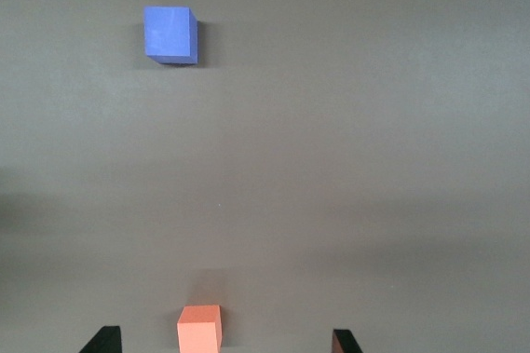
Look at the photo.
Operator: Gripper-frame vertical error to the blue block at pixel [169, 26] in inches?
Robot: 10.0 inches up
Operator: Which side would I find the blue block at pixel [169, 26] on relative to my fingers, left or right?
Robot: left
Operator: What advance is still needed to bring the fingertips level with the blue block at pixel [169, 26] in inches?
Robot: 13.2 inches
